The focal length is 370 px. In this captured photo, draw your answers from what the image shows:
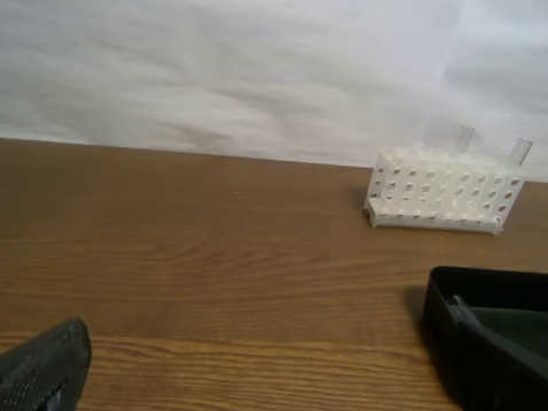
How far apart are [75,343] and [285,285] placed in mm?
289

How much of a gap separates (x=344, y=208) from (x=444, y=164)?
138 millimetres

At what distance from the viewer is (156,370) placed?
0.274 meters

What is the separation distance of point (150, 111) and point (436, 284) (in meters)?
0.483

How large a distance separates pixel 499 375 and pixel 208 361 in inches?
9.67

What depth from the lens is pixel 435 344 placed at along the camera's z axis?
12.76 inches

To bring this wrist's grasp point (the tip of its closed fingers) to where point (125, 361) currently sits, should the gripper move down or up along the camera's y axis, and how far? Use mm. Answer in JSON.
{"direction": "down", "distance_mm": 82}

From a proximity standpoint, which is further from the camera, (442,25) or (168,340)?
(442,25)

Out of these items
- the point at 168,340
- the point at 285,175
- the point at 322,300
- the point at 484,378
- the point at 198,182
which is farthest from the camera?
the point at 285,175

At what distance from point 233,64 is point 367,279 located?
14.58 inches

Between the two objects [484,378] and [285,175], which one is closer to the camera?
[484,378]

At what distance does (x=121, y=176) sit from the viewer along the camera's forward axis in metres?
0.528

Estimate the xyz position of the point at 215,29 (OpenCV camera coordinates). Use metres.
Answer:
(-0.085, -0.254, 0.530)

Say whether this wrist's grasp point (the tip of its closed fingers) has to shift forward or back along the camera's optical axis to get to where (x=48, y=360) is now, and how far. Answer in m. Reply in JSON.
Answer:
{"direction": "back", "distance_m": 0.017}

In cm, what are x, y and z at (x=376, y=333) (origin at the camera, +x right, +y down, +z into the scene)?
(9.1, 11.4, 32.8)

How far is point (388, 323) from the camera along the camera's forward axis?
0.340 metres

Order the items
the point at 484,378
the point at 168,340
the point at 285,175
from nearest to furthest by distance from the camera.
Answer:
the point at 484,378
the point at 168,340
the point at 285,175

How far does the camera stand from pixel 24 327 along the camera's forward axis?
0.964ft

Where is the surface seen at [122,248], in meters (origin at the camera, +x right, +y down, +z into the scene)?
(-0.162, 0.046, 0.391)

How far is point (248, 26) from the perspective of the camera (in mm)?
530

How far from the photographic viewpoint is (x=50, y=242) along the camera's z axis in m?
0.388

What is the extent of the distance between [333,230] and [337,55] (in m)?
0.271

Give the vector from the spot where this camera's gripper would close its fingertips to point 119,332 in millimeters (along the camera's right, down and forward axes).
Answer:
(-126, 68, 203)

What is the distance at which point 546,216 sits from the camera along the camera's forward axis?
0.562 m

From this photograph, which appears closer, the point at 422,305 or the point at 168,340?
the point at 168,340

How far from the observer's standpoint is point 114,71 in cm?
55.6

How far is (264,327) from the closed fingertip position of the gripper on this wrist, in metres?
0.235
